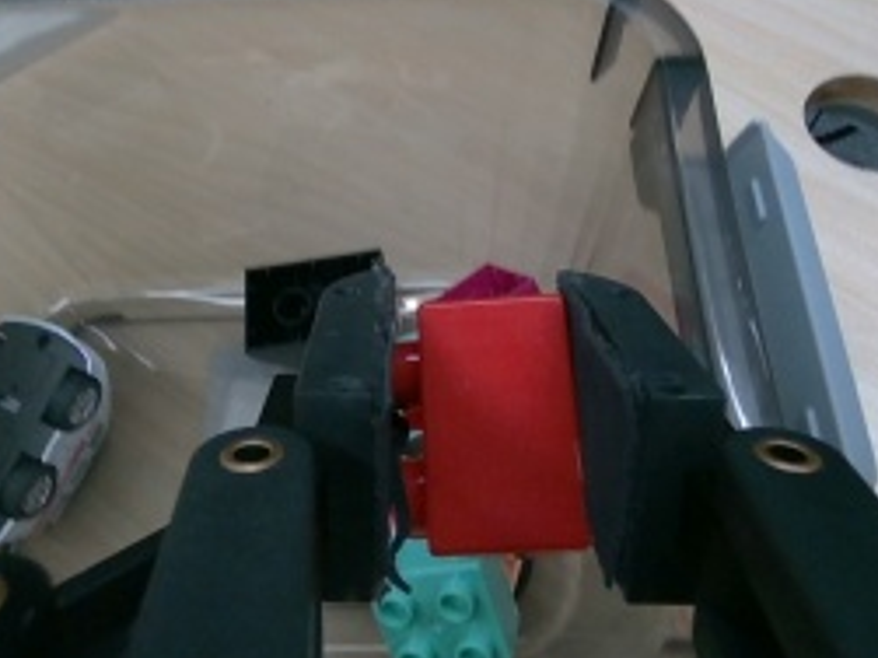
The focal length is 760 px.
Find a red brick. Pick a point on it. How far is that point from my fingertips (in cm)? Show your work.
Where the fingertips would meet: at (471, 327), depth ≈ 11.2 cm
Red brick: at (505, 421), depth ≈ 9.6 cm
Ahead = object depth − fingertip depth = 9.6 − 11.2 = -1.6 cm
Right of the fingertips ≈ 0.3 cm
Down from the fingertips ≈ 1.1 cm
Total distance = √(ahead² + right² + down²) = √((-1.6)² + 0.3² + 1.1²) = 2.0 cm
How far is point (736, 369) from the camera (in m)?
0.127
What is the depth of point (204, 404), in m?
0.267
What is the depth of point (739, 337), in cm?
13.0
